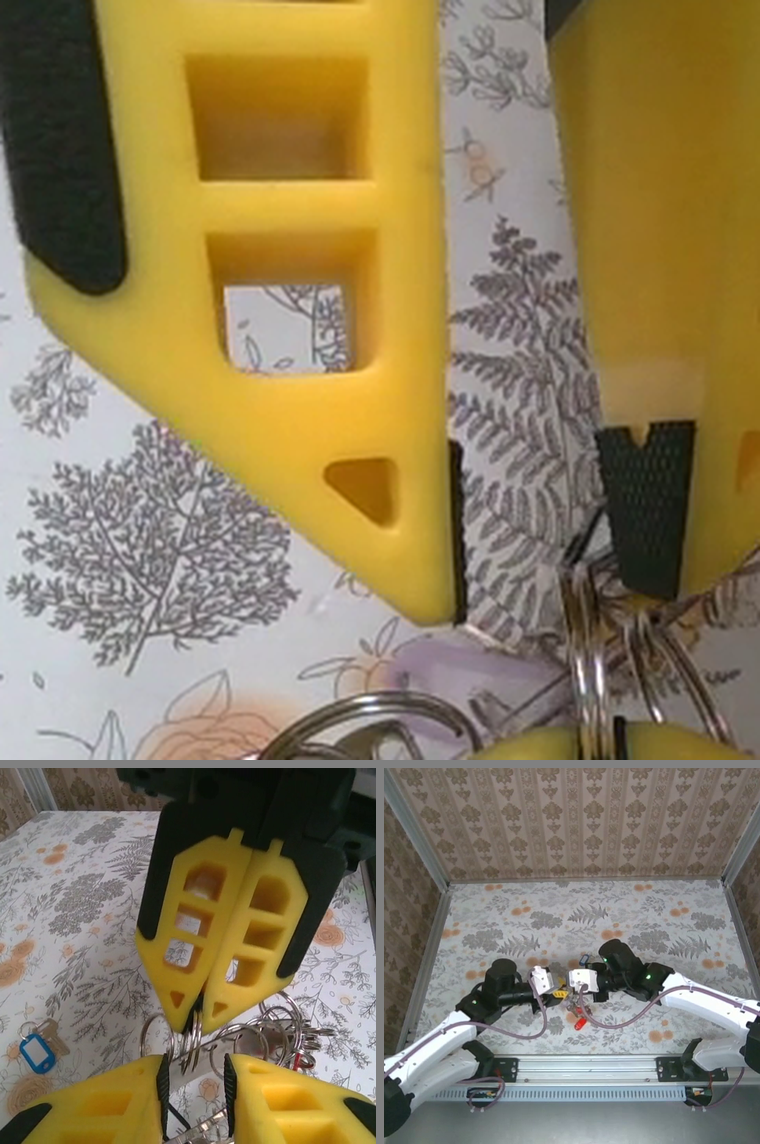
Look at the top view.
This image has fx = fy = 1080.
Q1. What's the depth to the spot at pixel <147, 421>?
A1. It's 11.0 in away.

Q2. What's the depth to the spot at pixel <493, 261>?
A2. It's 12.4 in away.

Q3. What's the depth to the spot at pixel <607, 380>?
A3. It's 4.0 in away.

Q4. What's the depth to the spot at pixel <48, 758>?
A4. It's 9.8 in away.

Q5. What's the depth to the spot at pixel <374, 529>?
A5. It's 3.1 in away.

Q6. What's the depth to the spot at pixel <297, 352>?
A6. It's 11.6 in away.

